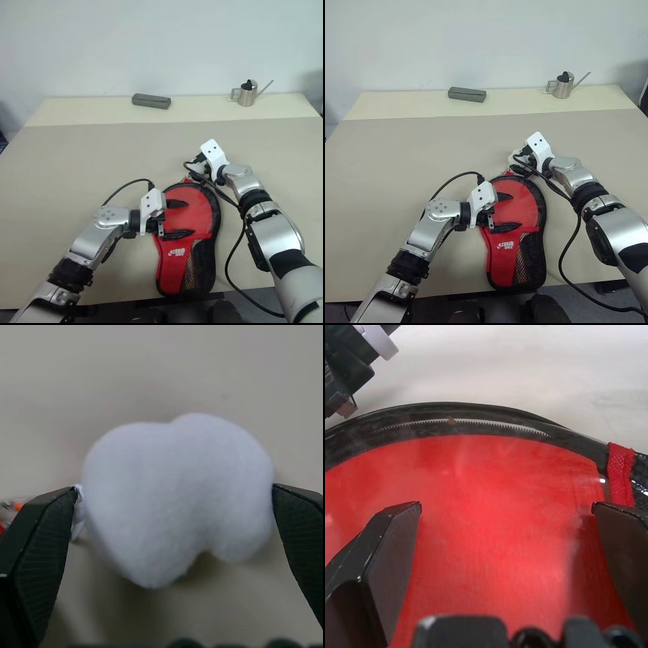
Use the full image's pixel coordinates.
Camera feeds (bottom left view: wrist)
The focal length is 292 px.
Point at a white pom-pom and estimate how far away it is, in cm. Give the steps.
Pixel: (178, 493)
Opposite edges: (85, 516), (272, 484)
Apparent span = √((272 - 85)² + (516 - 484)²) = 190 px
Physical span ≈ 6.0 cm
Depth = focal length · physical span / apparent span = 292 · 6.0 / 190 = 9.2 cm
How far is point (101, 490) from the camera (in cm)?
8.9
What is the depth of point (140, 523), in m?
0.09
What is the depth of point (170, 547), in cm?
8.6
